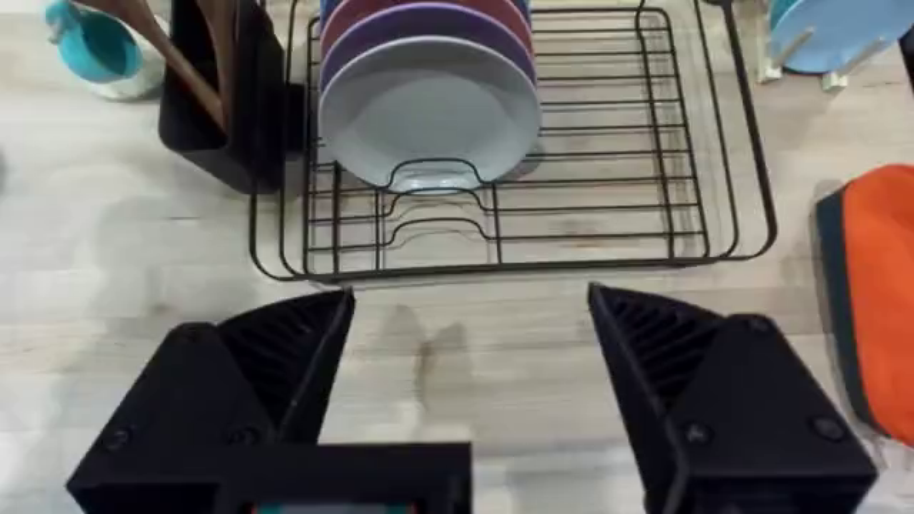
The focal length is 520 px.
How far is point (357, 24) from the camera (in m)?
0.36
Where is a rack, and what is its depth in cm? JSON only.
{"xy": [600, 214], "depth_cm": 49.2}
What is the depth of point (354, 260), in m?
0.48
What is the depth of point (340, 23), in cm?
37.6
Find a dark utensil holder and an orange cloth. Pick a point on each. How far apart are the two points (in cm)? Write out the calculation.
Dark utensil holder: pixel (229, 99), depth ~ 39.5 cm
Orange cloth: pixel (871, 299), depth ~ 42.6 cm
Gap in the image plane ~ 53.4 cm
Depth gap = 42.6 - 39.5 = 3.1 cm
Total distance = sqrt(gap in the image plane**2 + depth gap**2) = sqrt(53.4**2 + 3.1**2) = 53.5 cm
